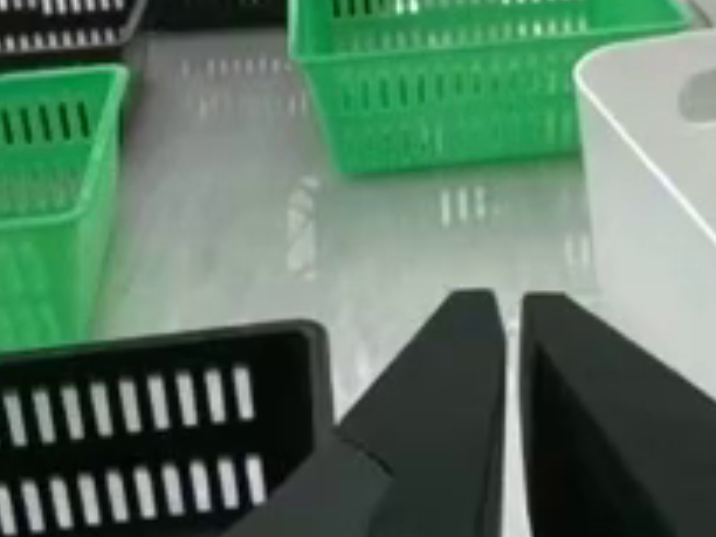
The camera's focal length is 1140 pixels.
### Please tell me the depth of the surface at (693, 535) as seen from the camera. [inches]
2.5

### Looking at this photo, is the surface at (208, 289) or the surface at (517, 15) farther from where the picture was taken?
surface at (517, 15)

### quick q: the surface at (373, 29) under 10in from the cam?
no

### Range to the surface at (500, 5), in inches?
23.4

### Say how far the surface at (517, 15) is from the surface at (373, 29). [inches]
3.1

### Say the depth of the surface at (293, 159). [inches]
21.8

